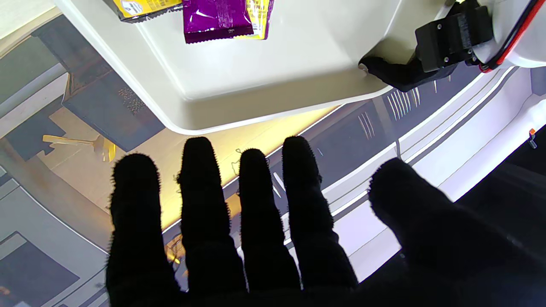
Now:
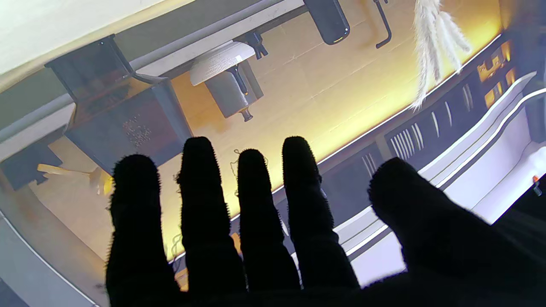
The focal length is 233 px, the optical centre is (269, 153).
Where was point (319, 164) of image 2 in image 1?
[315, 124]
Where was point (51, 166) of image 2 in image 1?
[56, 136]
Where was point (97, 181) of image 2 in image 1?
[101, 148]
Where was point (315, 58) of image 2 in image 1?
hidden
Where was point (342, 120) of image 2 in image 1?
hidden
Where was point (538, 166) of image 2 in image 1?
[536, 119]
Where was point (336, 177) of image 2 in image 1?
[330, 138]
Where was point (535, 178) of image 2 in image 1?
[531, 131]
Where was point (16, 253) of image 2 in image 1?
[37, 217]
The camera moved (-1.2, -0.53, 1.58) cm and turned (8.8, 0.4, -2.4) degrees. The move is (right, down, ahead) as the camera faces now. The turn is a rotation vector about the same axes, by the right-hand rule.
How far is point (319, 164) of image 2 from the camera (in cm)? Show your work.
Same point in image 1: (315, 124)
Lens distortion: small
With the camera's turn undone = (315, 124) rotated by (-8.8, -0.4, 2.4) degrees = (313, 162)
Disparity in x = 313 - 319 = -6 px, too small to triangulate
Depth ~ 60.9 cm
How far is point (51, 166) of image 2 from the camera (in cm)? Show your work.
Same point in image 1: (56, 136)
Lens distortion: small
With the camera's turn undone = (56, 136) rotated by (-8.8, -0.4, 2.4) degrees = (54, 163)
Disparity in x = 54 - 51 = 3 px, too small to triangulate
Depth ~ 42.0 cm
